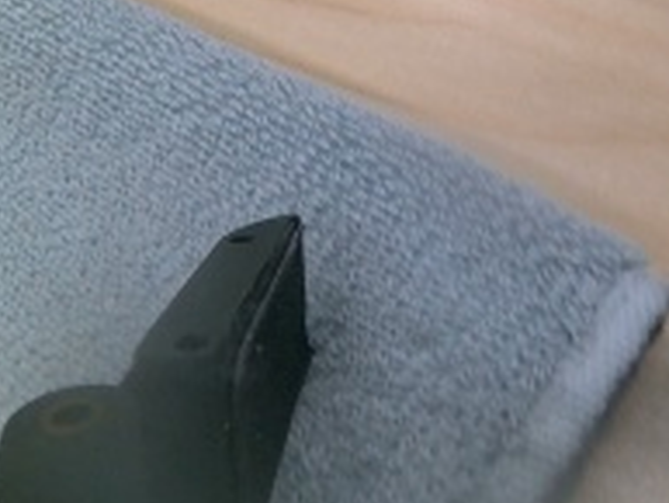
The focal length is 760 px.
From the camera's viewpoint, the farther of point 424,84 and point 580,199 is point 424,84.
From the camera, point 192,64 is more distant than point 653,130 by 2 cm.
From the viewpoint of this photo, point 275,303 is 9 cm away.
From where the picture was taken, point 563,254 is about 10 cm away.
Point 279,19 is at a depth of 16 cm.
